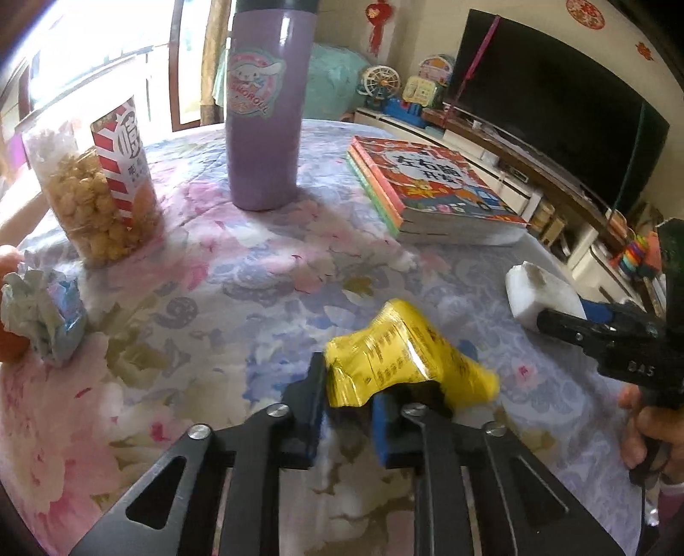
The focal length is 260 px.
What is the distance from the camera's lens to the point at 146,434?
0.249 ft

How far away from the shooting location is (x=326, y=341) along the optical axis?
0.395 ft

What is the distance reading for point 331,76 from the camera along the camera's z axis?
3.576ft

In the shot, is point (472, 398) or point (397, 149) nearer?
point (472, 398)

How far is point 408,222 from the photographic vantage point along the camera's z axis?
16.5 centimetres

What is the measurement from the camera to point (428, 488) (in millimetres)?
47

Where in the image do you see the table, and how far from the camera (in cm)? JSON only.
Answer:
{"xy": [257, 273], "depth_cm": 13.9}

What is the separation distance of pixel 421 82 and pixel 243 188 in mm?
1505

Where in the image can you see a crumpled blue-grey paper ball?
[43, 312]

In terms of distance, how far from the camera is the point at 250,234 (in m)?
0.158

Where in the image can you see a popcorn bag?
(96, 192)

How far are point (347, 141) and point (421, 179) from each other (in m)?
0.160

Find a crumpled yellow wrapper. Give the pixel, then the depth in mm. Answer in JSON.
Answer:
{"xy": [398, 355], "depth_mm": 87}

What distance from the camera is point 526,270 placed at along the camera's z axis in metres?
0.153

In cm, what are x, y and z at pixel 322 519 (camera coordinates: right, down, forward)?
(-0.9, 8.0, 7.1)

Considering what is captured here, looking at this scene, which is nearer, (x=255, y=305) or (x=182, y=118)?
(x=255, y=305)

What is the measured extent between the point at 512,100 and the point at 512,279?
1.336 meters

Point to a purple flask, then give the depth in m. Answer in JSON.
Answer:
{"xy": [267, 106], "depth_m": 0.128}

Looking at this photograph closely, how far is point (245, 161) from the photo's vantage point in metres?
0.150

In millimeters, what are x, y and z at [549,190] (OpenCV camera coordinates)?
(877, -456, 833)

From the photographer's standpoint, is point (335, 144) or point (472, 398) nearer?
point (472, 398)

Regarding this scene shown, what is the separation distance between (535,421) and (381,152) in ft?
0.769
